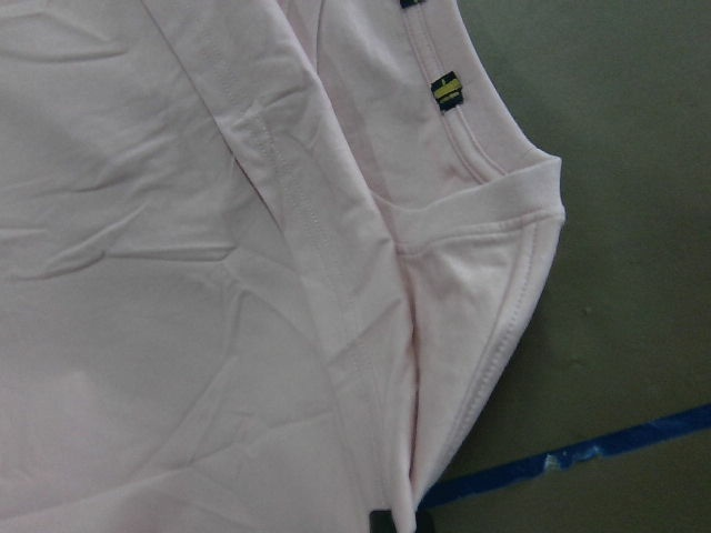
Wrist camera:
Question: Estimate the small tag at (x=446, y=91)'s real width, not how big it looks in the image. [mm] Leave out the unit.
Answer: 13

